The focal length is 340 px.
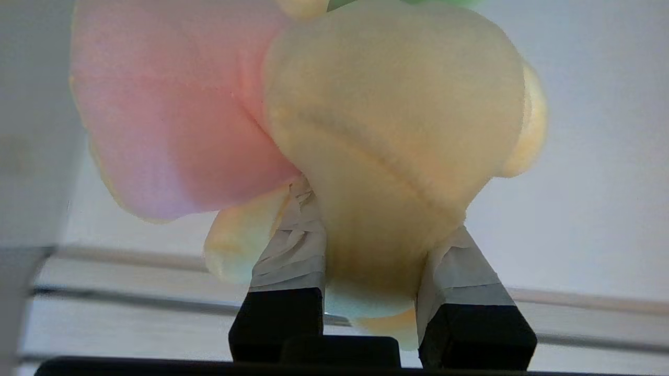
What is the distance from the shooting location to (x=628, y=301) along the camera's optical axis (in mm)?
221

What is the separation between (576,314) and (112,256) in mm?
292

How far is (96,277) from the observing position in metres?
0.199

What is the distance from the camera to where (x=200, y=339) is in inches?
8.00

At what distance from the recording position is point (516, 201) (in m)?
0.220

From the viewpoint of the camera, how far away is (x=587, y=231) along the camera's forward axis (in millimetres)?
222

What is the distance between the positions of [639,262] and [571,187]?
67 mm

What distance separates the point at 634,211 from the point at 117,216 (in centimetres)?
33.0

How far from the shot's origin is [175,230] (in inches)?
8.16

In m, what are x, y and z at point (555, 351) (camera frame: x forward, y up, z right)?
(0.213, -0.101, 0.139)

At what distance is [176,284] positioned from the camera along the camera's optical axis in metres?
0.205

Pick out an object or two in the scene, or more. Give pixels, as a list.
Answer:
- yellow plush [397, 130]

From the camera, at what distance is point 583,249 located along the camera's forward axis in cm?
22.1

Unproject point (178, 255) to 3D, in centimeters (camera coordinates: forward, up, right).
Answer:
(20.7, -3.9, -9.6)
